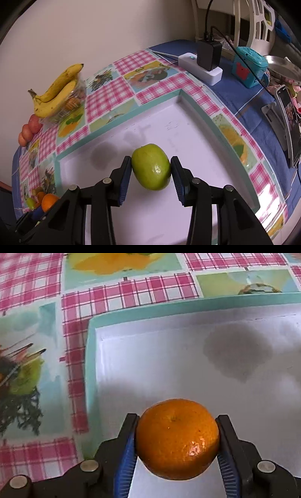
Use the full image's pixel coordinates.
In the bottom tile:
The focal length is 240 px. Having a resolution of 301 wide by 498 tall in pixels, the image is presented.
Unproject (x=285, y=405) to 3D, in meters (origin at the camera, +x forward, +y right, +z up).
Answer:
(0.170, 0.107, -0.026)

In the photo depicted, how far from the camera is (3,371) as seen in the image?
0.18 m

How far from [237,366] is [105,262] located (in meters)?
0.16

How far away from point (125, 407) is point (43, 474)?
3.17 inches

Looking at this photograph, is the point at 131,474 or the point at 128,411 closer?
the point at 131,474

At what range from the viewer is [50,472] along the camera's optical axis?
0.15 m

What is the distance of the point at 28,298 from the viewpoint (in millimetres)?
203

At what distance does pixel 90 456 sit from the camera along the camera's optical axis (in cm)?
16.0

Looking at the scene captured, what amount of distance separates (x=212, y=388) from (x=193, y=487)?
2.86 inches

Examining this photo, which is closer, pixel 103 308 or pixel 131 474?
pixel 131 474

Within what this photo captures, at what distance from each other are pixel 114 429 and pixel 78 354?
68mm

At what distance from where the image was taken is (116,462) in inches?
3.31

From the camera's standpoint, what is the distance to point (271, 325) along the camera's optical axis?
196 mm

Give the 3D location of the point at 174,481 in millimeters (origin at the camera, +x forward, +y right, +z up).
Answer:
(151, 15, -71)

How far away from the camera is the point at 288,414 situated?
0.17m

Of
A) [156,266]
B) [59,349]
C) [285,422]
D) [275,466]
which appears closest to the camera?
[275,466]

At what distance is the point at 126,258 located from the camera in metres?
0.22
